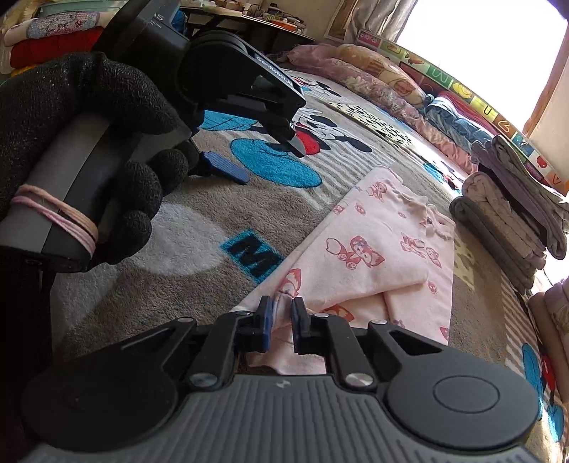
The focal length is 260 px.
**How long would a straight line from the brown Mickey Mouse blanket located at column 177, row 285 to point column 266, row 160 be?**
about 19.1 cm

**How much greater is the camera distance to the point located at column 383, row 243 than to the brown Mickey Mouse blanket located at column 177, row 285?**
about 8.3 cm

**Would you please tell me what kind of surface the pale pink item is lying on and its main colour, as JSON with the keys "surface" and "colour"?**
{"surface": "cloth with cartoon prints", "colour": "greyish brown"}

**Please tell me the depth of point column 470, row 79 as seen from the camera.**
about 110.8 cm

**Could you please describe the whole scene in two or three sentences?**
A black gripper reaches in over a grey-brown cloth printed with colourful cartoon designs, where a pale pink garment with a small reddish pattern lies partly folded. Stacks of folded fabric in grey, brown and other colours sit along the right side and toward the back. Bright light comes in at the upper right, and more folded items are visible at the upper left.

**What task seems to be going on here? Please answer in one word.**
Folding

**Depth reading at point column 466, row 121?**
about 96.3 cm

